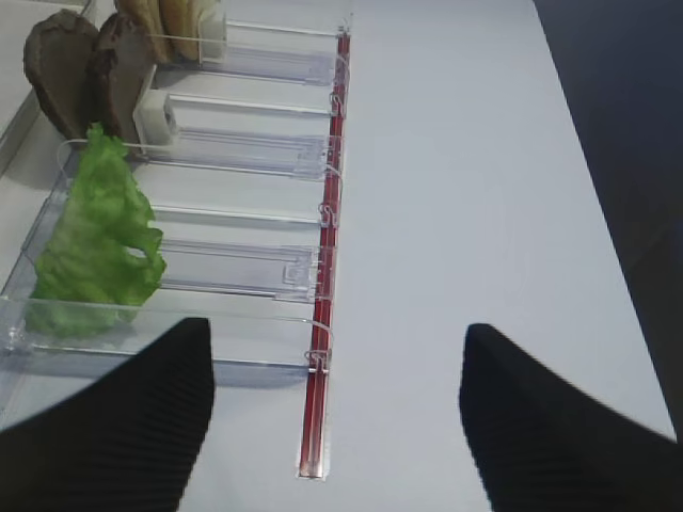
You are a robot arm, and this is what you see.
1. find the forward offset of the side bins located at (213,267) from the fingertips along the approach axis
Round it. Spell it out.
twenty centimetres
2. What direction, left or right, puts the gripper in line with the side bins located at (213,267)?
left
